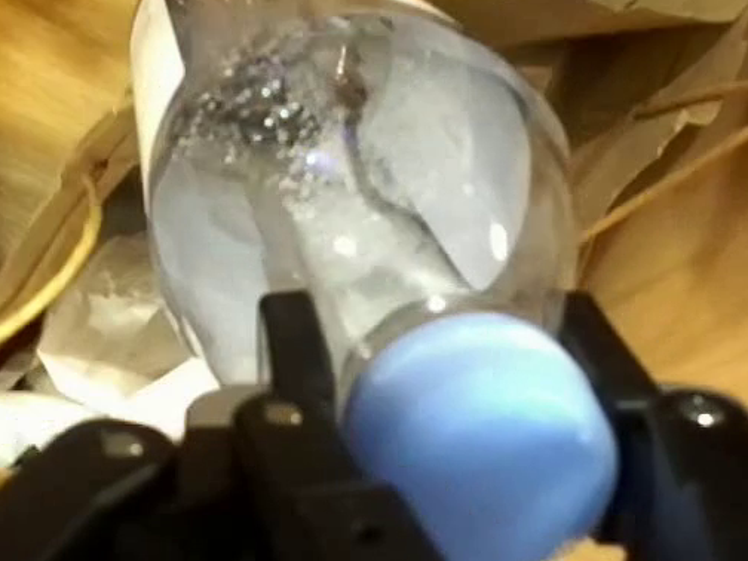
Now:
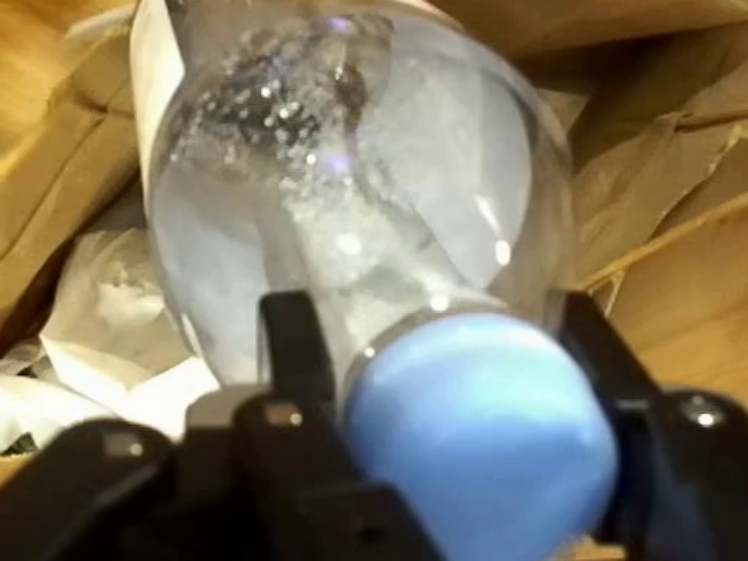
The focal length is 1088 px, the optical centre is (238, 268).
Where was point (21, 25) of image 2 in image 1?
[15, 19]
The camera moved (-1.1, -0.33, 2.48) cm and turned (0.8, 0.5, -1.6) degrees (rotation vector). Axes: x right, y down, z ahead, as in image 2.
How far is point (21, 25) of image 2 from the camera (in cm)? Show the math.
Match in image 1: (15, 19)
Lens distortion: small
Without the rotation = (15, 19) rotated by (-0.8, -0.5, 1.6) degrees = (13, 28)
Disparity in x = 13 - 21 = -8 px, too small to triangulate
Depth: about 92.5 cm
